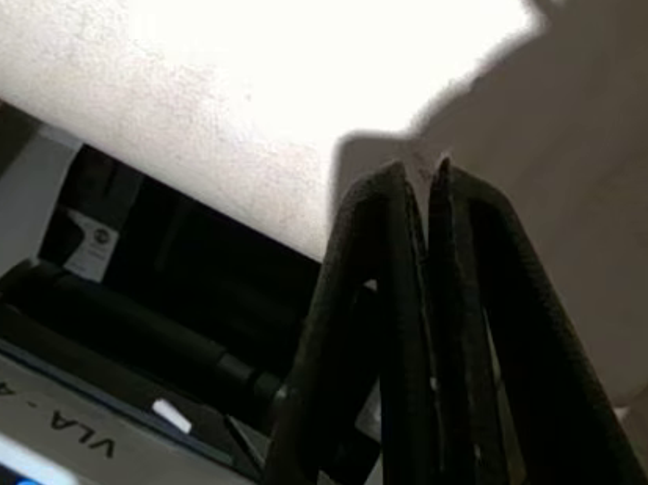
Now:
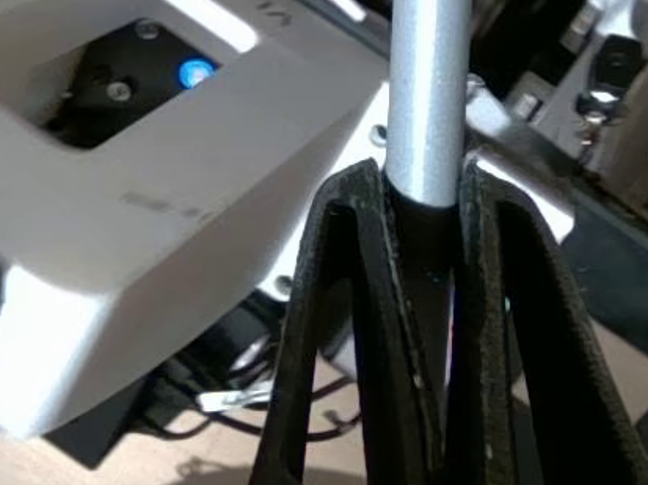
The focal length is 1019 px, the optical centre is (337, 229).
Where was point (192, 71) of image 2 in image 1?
out of view
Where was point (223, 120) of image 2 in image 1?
out of view
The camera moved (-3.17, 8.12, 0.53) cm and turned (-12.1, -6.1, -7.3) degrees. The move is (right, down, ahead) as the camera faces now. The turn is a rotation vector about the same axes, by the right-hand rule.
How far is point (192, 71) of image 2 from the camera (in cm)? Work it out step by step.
Same point in image 1: out of view, so can't triangulate
Depth by eye ≈ 49.4 cm
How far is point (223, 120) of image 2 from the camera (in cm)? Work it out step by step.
Same point in image 1: out of view, so can't triangulate
Depth by eye ≈ 35.5 cm
